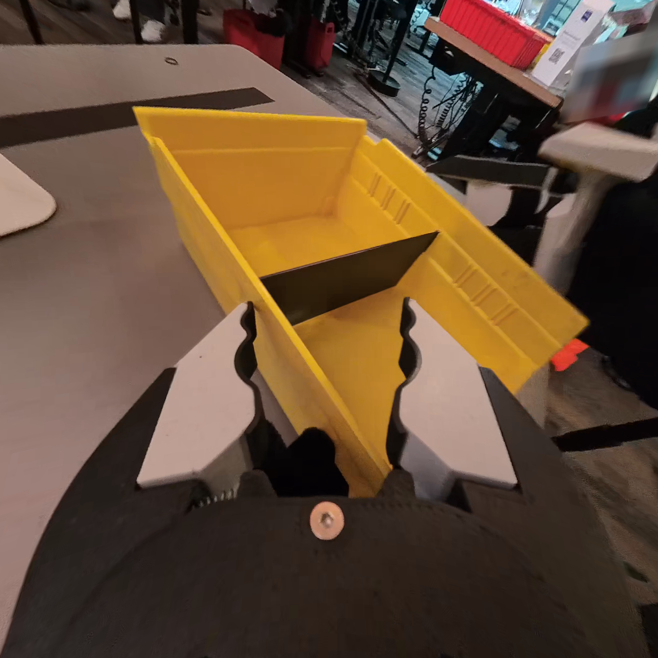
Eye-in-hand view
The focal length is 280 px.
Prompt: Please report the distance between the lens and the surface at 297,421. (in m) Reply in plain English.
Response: Along the camera's viewing axis, the surface at 297,421 is 0.168 m out.

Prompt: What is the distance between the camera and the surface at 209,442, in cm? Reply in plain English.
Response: The surface at 209,442 has a depth from the camera of 6.6 cm.

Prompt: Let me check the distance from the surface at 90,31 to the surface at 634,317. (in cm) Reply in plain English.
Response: The estimated distance from the surface at 634,317 to the surface at 90,31 is 304.6 cm.

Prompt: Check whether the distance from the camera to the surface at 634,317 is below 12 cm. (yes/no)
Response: No

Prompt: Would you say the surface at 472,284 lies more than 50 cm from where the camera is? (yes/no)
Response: No

